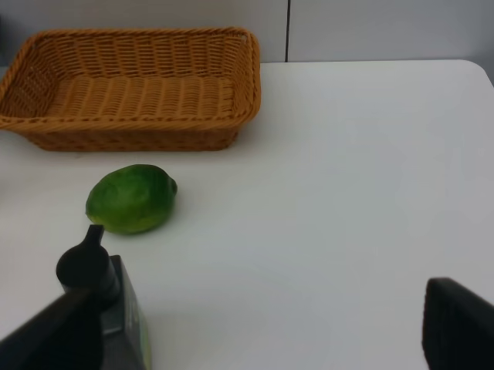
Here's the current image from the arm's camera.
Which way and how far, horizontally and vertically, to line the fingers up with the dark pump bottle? left by 8.2 centimetres; down by 11.1 centimetres
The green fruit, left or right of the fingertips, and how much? left by 10.3 centimetres
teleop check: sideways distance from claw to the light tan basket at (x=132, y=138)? left by 12.0 centimetres
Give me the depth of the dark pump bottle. 29.7 centimetres
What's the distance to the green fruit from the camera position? 44.2 centimetres
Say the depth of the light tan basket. 52.6 centimetres
